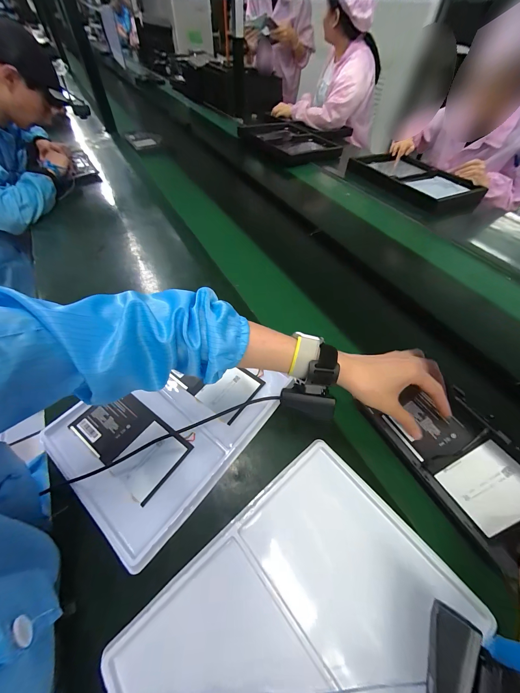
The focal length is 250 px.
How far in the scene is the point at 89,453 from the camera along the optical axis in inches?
14.35

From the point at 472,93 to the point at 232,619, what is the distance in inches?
61.59

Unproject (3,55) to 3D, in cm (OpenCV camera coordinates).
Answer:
(-74.4, -84.4, 73.8)

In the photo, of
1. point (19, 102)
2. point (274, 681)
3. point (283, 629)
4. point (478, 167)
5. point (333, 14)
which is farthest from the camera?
point (333, 14)

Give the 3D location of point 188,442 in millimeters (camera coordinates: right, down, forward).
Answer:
(-104, 140, 372)

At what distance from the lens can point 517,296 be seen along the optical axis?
0.67 metres

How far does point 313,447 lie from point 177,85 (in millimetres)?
2765

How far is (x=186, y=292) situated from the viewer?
299mm

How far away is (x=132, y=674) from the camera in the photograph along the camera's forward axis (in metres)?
0.24

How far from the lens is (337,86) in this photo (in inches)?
52.00

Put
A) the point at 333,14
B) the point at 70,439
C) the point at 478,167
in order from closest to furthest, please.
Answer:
1. the point at 70,439
2. the point at 478,167
3. the point at 333,14

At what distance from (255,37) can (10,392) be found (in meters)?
2.39

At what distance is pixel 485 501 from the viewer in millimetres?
298

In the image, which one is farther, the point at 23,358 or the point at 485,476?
the point at 485,476

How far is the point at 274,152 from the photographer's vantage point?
44.02 inches

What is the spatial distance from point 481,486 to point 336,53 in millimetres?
2090

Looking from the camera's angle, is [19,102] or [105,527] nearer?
[105,527]

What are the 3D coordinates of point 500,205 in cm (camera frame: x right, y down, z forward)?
(92.4, -54.0, 97.6)

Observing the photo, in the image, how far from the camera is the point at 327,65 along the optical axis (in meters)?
1.51

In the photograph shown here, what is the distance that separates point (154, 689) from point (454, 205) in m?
1.27

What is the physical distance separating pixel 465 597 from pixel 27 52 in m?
1.52

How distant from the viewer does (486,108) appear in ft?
2.84

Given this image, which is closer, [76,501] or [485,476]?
[485,476]
